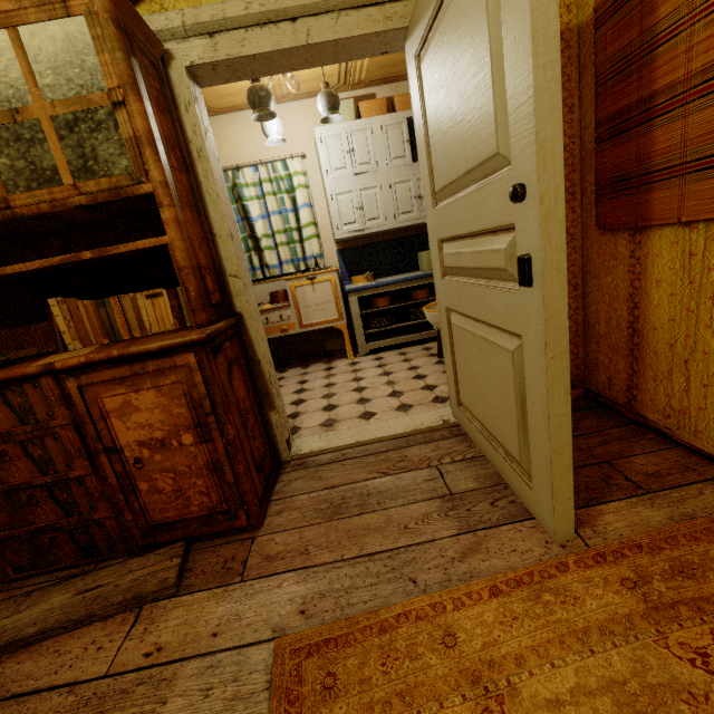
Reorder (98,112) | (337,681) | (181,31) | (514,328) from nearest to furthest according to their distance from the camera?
(337,681) → (514,328) → (98,112) → (181,31)

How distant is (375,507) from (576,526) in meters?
0.82

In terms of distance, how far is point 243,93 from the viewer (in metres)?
3.65

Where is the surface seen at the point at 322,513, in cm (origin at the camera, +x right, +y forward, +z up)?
(-16, 170, -75)

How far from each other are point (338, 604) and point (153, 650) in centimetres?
64

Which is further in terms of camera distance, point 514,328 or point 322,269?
point 322,269

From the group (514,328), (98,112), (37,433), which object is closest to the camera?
(514,328)

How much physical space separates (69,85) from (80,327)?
0.97 meters

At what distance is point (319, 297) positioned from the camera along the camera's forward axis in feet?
13.0

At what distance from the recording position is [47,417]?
1.49m

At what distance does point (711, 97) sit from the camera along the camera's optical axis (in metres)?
1.25

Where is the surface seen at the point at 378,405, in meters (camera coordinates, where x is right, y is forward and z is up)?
(0.17, 2.78, -0.38)

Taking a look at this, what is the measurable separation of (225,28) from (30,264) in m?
1.36

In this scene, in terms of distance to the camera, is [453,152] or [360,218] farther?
[360,218]

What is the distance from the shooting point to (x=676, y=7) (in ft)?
4.27

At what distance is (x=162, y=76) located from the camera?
5.31 feet

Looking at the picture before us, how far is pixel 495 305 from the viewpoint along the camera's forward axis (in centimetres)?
137

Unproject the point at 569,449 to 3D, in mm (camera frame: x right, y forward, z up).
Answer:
(702, 1179, -304)

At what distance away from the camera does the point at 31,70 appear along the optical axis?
1287 mm

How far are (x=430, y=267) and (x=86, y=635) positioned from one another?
3.95 meters

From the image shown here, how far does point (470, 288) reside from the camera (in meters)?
1.59

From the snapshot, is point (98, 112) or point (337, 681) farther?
point (98, 112)

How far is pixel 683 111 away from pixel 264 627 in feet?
7.91
